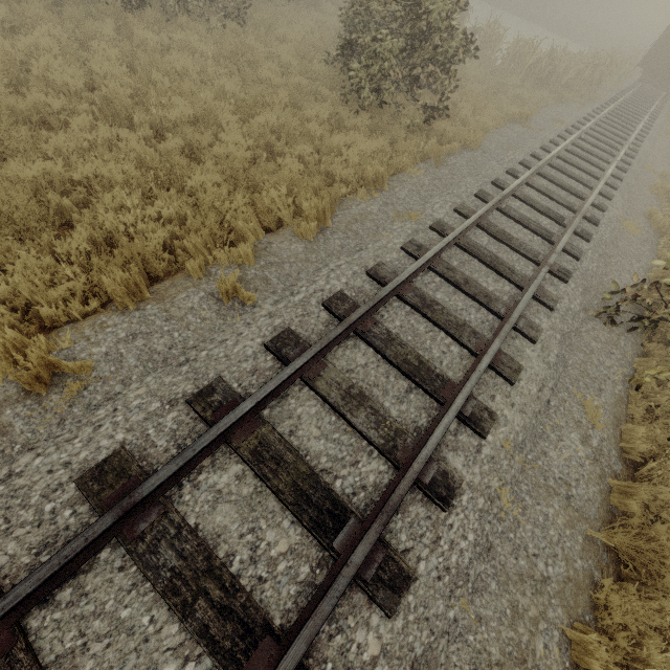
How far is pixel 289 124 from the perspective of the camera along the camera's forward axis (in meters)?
7.80

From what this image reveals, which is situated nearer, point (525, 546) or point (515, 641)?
point (515, 641)

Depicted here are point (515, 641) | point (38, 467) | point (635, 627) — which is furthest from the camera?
point (635, 627)

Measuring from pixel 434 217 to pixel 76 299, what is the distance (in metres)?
5.81

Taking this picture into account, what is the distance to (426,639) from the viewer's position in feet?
8.66

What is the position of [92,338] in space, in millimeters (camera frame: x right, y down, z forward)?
(-2576, 39, 3561)

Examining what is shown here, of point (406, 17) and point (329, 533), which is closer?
point (329, 533)

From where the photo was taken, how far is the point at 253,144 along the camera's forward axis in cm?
707

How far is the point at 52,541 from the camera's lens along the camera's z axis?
242cm

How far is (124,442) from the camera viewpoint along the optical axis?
2893mm

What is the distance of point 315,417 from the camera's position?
3.45m

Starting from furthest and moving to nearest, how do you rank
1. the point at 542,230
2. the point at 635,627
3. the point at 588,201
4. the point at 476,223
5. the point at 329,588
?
the point at 588,201
the point at 542,230
the point at 476,223
the point at 635,627
the point at 329,588

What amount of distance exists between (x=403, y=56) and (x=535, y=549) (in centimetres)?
1158

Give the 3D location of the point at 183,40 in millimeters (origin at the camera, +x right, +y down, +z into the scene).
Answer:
(-4089, -7965, 9055)

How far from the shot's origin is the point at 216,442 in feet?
9.83

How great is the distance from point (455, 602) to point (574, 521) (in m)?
1.78

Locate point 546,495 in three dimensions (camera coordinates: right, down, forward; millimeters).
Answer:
(2355, 1785, 3721)

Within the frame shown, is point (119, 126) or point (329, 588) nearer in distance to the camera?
point (329, 588)

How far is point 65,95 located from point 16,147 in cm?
258

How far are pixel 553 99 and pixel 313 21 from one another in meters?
11.4

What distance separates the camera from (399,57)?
884 centimetres

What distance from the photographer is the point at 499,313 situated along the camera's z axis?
505cm
